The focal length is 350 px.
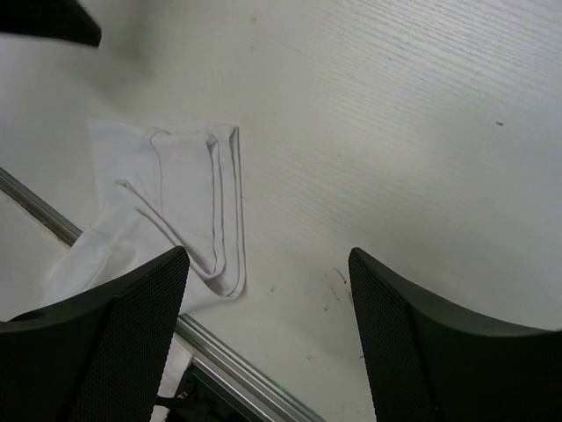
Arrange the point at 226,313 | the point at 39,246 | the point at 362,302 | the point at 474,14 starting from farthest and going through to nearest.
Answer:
1. the point at 39,246
2. the point at 226,313
3. the point at 474,14
4. the point at 362,302

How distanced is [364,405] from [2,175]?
553 mm

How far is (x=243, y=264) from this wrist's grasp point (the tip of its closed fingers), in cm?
19.1

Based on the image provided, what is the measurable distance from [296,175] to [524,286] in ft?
0.61

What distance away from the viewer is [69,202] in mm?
430

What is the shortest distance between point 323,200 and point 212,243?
12.5 cm

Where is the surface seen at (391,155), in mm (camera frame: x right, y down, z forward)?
(83, -46, 258)

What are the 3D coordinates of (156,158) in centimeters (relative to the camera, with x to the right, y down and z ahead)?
(-12.8, -5.9, 35.3)

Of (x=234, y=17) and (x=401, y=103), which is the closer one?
(x=401, y=103)

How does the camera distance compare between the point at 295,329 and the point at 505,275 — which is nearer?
the point at 505,275

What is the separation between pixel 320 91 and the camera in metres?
0.27

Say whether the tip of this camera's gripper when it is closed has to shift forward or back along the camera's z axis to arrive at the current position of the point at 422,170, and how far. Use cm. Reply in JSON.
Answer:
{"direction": "forward", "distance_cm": 10.2}

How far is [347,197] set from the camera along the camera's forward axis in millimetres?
279

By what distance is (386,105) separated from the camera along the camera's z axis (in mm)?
252

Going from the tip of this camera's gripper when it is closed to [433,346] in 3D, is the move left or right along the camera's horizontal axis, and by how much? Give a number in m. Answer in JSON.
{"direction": "right", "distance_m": 0.037}

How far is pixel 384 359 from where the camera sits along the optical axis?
0.333ft

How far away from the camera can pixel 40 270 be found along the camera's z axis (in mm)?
479

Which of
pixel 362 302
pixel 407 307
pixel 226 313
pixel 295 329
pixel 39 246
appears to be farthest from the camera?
pixel 39 246

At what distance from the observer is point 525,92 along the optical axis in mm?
216

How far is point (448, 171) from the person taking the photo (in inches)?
9.61

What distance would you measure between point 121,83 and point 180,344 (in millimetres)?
290

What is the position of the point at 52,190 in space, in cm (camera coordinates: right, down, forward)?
(-29.6, -3.4, 44.0)

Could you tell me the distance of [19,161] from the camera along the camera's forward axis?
45.8 cm

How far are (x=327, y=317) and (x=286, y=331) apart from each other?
47 mm

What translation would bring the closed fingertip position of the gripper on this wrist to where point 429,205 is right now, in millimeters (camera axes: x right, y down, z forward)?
(116, -25, 104)

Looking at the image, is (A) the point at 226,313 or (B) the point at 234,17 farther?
(A) the point at 226,313

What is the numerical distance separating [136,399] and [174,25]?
12.61 inches
